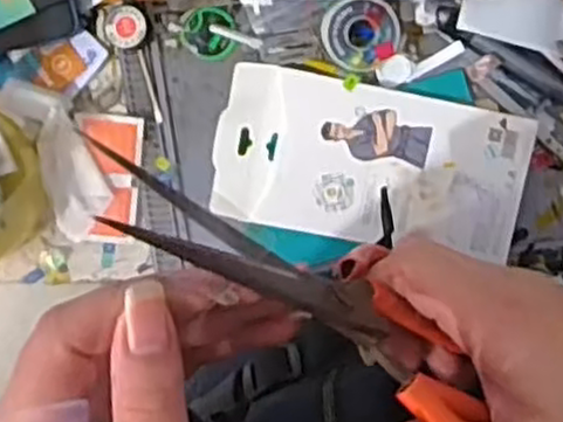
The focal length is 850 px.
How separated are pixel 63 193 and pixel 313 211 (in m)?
0.186

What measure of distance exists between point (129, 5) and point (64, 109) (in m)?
0.089

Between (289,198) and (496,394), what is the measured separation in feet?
1.158

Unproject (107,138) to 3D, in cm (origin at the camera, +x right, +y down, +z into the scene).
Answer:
(-12.7, -5.4, 64.1)

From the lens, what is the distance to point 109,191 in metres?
0.658

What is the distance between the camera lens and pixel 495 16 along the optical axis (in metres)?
0.618

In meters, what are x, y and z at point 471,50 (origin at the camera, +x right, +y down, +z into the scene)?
(0.141, -0.120, 0.617)

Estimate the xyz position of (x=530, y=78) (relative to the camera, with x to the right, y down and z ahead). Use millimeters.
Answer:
(189, -100, 623)

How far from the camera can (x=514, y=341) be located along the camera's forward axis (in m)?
0.303

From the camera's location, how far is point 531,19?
61.1 centimetres

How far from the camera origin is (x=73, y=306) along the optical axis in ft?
0.893

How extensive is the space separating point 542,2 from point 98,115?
1.104 ft

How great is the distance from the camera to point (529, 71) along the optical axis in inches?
24.47

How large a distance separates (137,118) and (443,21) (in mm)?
237

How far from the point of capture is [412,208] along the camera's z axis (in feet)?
2.107

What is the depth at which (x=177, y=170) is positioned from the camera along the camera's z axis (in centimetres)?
65.3

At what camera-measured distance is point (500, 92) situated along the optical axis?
62.9 centimetres
